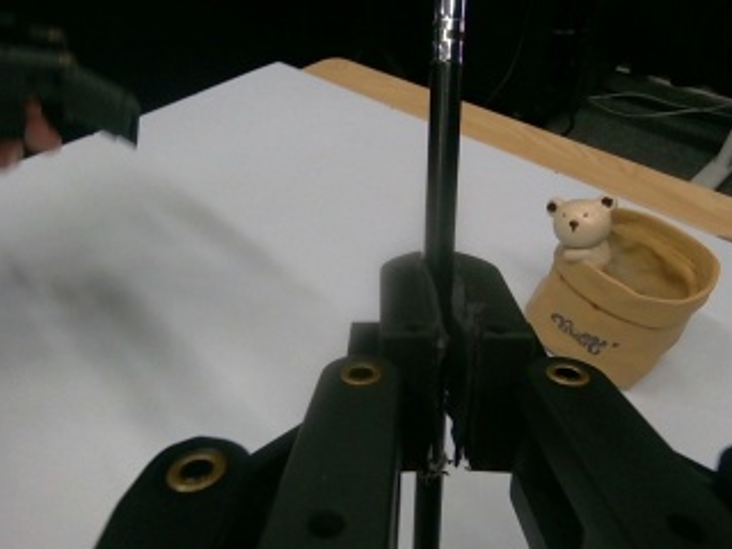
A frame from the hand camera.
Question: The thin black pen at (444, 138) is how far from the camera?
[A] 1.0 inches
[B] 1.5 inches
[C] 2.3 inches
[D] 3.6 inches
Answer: D

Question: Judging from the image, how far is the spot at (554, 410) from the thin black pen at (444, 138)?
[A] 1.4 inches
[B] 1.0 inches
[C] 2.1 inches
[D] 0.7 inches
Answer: C

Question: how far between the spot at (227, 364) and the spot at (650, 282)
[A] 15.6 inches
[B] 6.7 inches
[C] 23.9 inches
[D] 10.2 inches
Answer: D

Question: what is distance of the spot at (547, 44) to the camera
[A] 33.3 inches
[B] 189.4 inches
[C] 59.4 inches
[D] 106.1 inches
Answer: C

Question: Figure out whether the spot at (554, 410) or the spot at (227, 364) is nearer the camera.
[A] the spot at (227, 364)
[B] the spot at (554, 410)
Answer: B

